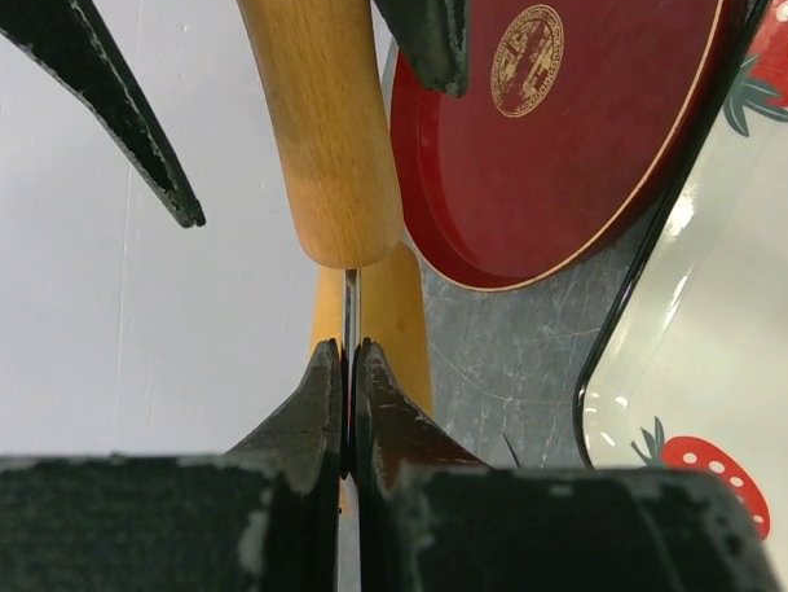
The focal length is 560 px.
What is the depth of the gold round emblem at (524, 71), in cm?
34.0
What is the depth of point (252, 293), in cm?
65.1
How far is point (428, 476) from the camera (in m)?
0.04
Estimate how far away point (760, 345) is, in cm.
22.5
